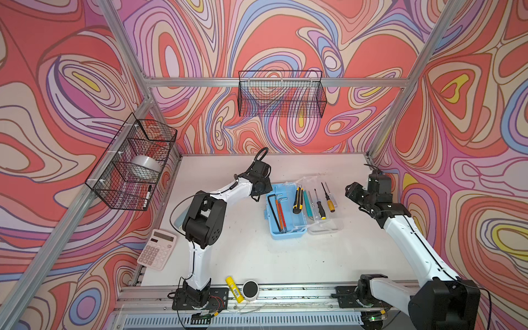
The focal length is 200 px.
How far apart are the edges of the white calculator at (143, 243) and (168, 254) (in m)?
0.127
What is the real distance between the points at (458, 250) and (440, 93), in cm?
58.2
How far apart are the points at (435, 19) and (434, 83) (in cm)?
22.7
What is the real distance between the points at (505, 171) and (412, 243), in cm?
37.4
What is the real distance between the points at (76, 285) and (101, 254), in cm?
10.8
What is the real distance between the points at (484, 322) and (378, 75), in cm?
97.3
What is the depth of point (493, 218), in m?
0.597
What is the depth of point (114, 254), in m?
0.750
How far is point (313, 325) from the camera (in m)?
0.703
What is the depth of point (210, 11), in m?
0.751
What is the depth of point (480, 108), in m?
0.627
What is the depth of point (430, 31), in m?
0.790
